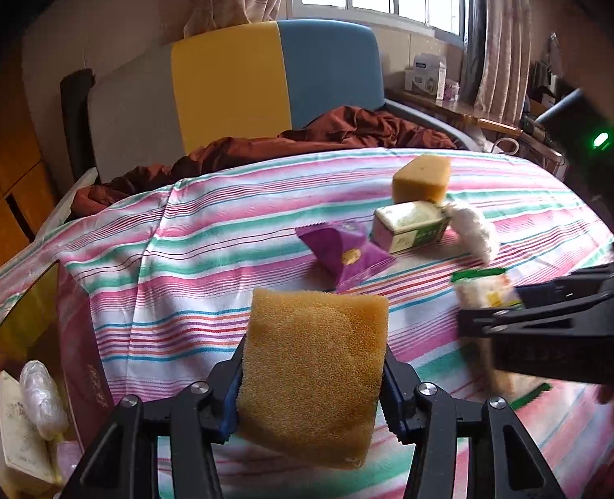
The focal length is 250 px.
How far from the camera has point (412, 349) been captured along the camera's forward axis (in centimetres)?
14.1

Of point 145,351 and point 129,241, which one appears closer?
point 145,351

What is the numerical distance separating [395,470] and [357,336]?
8.7 cm

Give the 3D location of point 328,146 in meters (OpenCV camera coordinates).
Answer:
(0.034, -0.172, 0.388)

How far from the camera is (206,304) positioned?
0.172m

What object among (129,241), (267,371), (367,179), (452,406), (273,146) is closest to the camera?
(452,406)

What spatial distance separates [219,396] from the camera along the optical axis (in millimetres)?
68

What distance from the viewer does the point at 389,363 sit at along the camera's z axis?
0.086 meters

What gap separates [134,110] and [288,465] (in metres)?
0.999

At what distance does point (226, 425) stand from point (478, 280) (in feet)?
0.570

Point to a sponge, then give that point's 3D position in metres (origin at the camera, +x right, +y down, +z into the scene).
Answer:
[314,380], at (0.003, 0.046, 0.080)

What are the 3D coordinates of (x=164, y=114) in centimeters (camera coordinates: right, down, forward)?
(-48.3, -47.5, 65.9)

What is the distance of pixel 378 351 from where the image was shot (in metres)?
0.084

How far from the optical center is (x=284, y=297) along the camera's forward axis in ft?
0.326

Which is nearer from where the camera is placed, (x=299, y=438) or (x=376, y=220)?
(x=299, y=438)

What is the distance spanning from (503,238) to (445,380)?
200 mm

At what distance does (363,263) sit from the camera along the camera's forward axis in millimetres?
172

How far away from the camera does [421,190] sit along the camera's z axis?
8.74 inches
